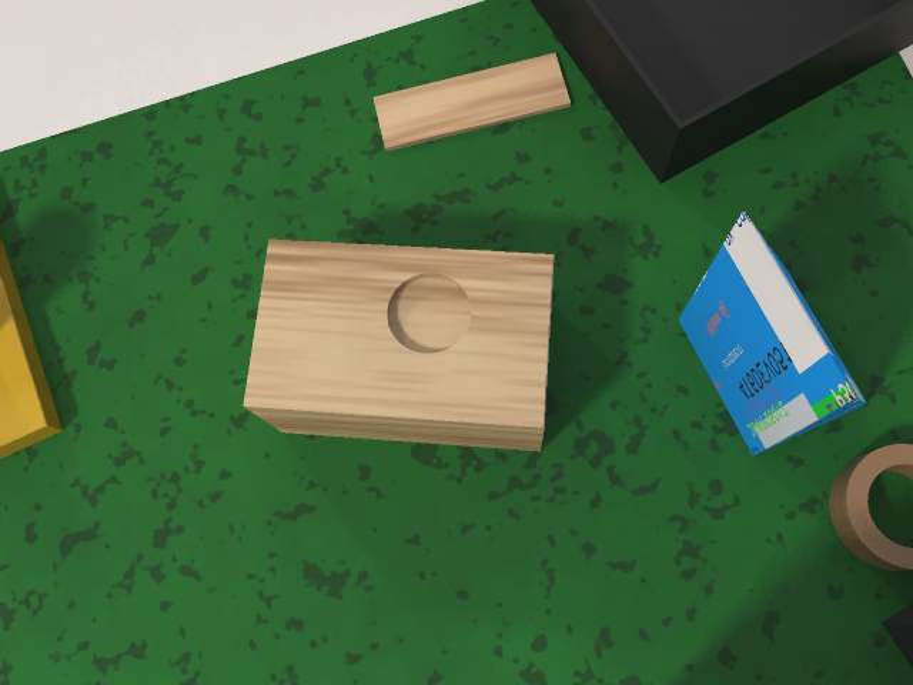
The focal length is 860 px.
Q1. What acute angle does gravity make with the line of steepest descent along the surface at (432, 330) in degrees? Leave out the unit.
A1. 90

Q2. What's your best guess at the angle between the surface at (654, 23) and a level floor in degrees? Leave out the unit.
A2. 0

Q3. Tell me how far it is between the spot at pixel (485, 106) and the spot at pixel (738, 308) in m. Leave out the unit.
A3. 0.17

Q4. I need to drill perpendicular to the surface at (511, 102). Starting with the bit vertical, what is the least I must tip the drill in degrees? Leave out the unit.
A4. 0

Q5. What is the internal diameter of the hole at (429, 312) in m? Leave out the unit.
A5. 0.03

